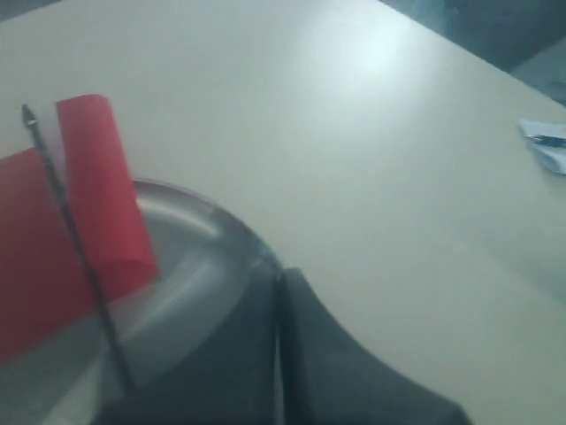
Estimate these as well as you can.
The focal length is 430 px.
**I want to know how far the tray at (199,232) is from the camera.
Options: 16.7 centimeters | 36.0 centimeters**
36.0 centimeters

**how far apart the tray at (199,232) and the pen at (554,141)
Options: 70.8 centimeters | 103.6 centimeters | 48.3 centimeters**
48.3 centimeters

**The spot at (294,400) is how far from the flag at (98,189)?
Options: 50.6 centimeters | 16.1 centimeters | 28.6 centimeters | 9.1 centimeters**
28.6 centimeters

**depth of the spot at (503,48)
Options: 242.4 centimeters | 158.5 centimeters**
158.5 centimeters

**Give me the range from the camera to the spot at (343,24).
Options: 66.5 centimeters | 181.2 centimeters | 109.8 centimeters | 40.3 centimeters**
66.5 centimeters

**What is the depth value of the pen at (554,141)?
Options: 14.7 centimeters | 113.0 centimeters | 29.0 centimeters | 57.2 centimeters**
57.2 centimeters

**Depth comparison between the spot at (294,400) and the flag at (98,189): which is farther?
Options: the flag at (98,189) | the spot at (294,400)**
the flag at (98,189)

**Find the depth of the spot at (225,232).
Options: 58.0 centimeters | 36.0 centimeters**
36.0 centimeters

